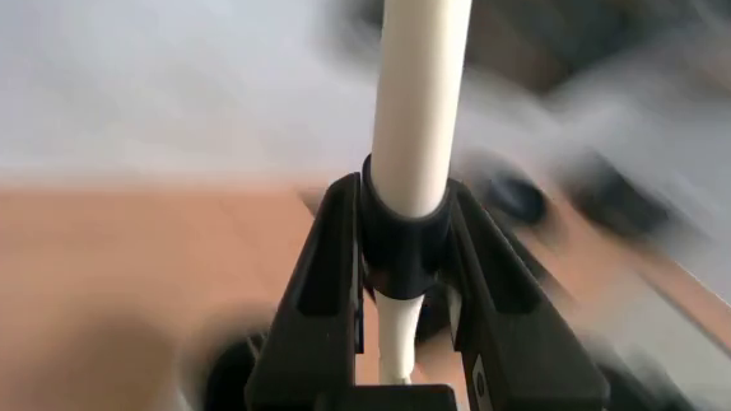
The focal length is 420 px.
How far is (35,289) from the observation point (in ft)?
1.584

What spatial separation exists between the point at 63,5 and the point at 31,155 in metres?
0.234

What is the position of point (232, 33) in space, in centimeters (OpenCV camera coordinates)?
(-20.1, -26.1, 62.4)

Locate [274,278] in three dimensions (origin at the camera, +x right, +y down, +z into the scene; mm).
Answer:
(-154, 123, 698)

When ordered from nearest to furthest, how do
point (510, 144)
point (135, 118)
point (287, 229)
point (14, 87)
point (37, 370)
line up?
1. point (37, 370)
2. point (14, 87)
3. point (135, 118)
4. point (287, 229)
5. point (510, 144)

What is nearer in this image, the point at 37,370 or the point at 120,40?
the point at 37,370

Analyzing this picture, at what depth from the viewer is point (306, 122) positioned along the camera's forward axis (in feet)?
2.776

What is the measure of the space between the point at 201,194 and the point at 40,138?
25.1 cm

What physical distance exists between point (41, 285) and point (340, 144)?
0.624m

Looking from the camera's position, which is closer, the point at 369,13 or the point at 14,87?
the point at 14,87

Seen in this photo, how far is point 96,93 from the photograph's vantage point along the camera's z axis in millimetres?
579

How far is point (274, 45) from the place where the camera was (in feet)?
2.225

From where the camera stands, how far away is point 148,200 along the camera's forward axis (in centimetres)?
67.9

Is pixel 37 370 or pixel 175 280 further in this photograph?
pixel 175 280

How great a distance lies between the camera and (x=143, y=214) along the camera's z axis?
651 mm

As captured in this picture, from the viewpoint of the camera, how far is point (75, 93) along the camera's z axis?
565mm

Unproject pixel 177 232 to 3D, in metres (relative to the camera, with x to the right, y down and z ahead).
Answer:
(-0.301, 0.043, 0.660)

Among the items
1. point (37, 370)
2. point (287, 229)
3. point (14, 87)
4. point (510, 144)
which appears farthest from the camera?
point (510, 144)

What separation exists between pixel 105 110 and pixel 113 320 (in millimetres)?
309

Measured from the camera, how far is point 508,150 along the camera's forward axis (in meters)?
1.013

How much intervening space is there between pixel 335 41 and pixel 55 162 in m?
0.489

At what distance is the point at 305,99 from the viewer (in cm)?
79.9

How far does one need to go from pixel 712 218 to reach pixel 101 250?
1.370 metres
